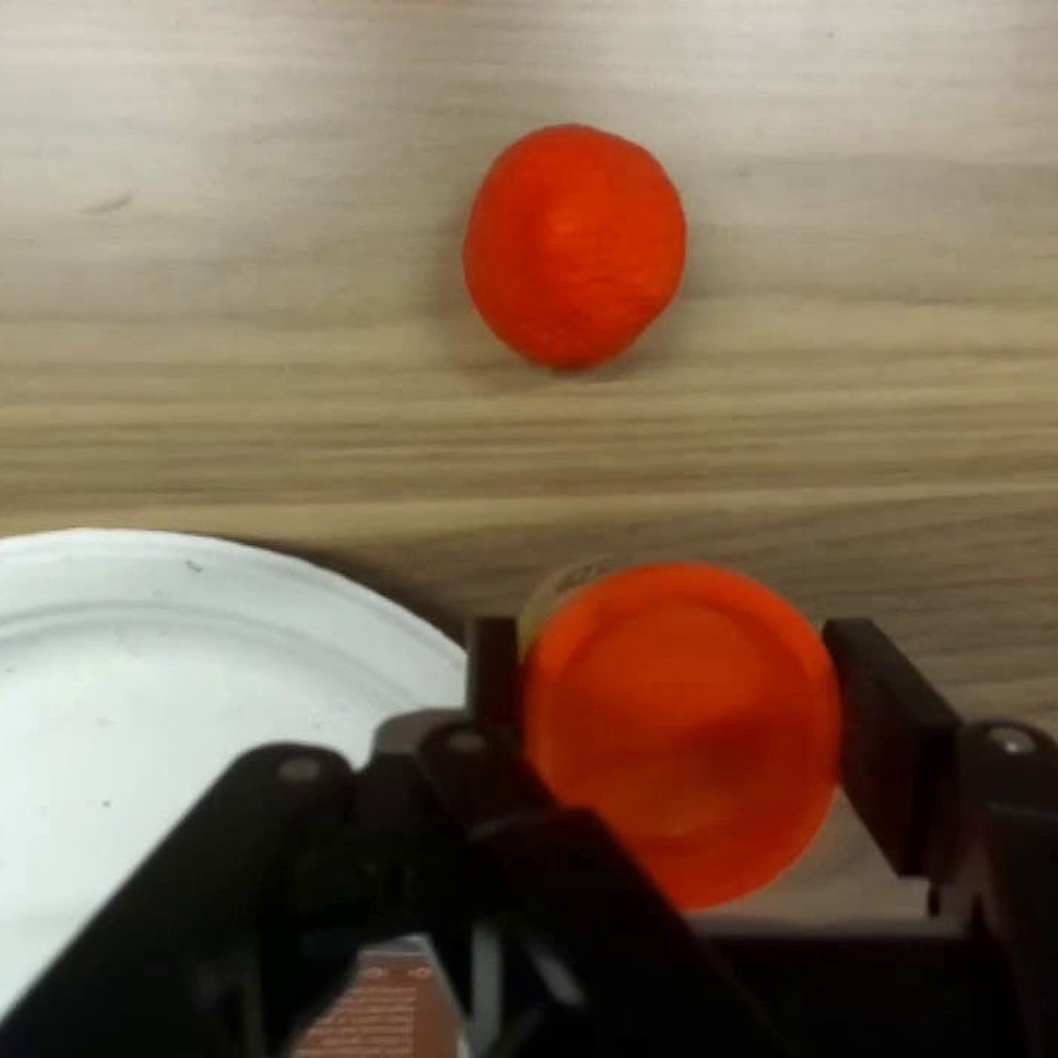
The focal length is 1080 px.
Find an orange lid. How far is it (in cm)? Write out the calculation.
Pixel: (679, 666)
Edges: (566, 604), (816, 829)
Apparent size = √((816 - 566)² + (829 - 604)²) = 336 px
Real size ≈ 5.0 cm
Depth = focal length · real size / apparent size = 1080 · 5.0 / 336 = 16.1 cm
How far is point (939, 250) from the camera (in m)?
0.23
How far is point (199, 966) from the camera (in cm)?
8.9
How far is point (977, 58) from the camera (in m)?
0.23
